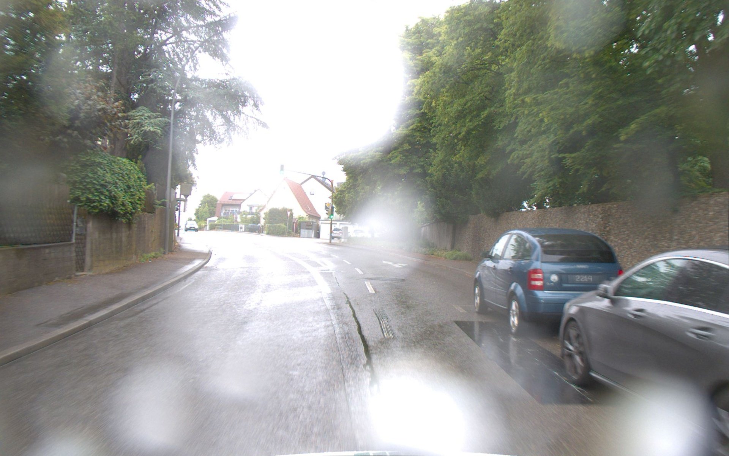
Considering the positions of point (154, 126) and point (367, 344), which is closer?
point (367, 344)

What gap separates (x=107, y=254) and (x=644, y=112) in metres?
13.8

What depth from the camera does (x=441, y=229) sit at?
1621 inches

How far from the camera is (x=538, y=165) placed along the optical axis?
19163 millimetres

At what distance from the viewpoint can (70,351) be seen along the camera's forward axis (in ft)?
24.7

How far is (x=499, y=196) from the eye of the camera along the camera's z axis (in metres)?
26.1

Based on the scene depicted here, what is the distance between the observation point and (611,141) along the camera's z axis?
44.1 ft

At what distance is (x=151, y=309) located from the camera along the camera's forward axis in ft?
37.2

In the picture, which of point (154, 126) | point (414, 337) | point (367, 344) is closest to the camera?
point (367, 344)

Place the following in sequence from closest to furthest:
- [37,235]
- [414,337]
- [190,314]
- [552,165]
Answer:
1. [414,337]
2. [190,314]
3. [37,235]
4. [552,165]

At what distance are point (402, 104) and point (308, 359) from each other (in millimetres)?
31001

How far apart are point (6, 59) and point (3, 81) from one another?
592 mm

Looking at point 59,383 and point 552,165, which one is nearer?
point 59,383

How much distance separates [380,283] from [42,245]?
816 cm

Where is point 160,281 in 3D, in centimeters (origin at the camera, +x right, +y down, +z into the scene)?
(-521, 134, 1521)

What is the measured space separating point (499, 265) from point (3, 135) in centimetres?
806

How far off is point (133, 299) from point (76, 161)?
18.7 feet

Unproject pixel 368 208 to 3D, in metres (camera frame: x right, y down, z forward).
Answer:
(-0.21, -1.40, 55.65)

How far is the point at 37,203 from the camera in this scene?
12635 mm

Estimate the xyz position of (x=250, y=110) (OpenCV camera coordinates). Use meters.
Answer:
(-5.71, -5.16, 29.23)

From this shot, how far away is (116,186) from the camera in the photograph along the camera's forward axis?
16738mm

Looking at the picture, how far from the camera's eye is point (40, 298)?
1125cm

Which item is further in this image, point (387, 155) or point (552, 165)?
point (387, 155)
